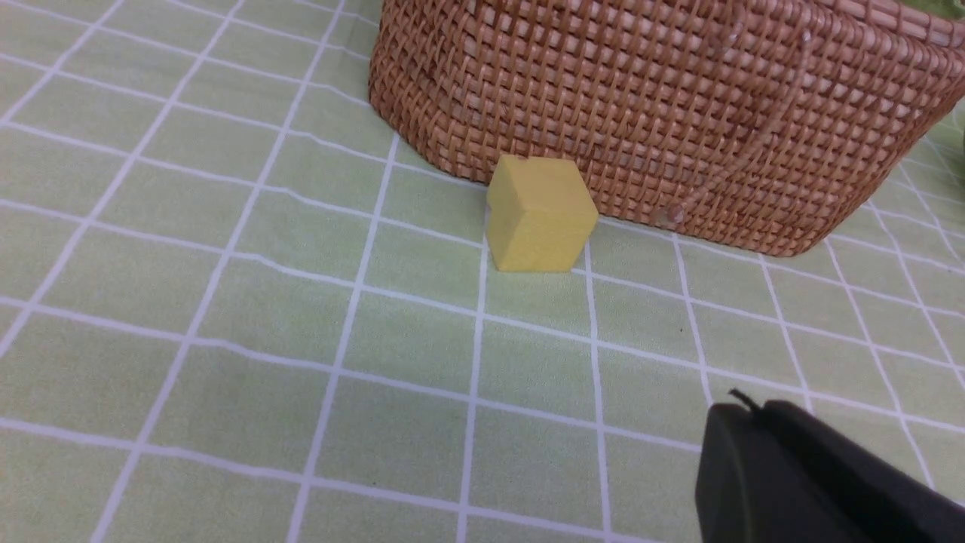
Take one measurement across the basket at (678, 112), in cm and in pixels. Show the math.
True size ≈ 23.1 cm
Opposite edges: (394, 128), (929, 128)
Size in the image = 929 - 394 = 535 px
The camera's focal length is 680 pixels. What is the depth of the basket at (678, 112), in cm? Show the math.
Distance from the camera = focal length * true size / size in the image = 680 * 23.1 / 535 = 29.4 cm
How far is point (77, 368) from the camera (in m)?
0.19
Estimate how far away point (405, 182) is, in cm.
29.4
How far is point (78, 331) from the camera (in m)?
0.20
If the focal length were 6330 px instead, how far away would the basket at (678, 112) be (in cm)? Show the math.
Distance from the camera = focal length * true size / size in the image = 6330 * 23.1 / 535 = 273.3 cm
